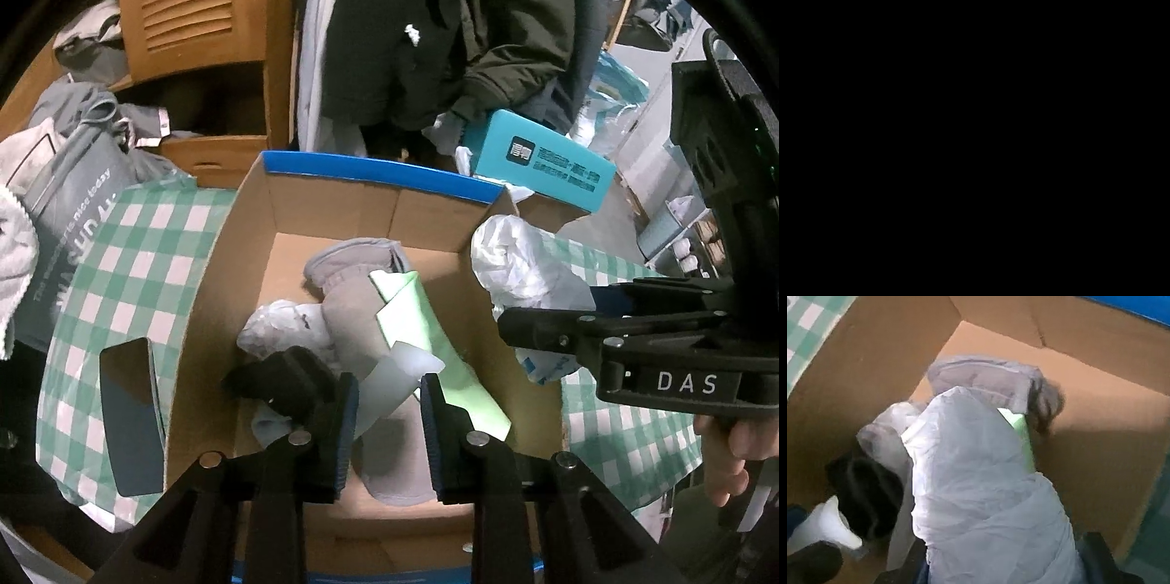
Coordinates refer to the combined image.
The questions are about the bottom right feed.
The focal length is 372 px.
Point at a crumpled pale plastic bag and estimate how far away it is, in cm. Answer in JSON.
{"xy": [993, 517], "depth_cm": 9.1}
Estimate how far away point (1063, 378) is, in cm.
29.0
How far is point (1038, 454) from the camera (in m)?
0.28
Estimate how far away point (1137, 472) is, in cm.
25.0
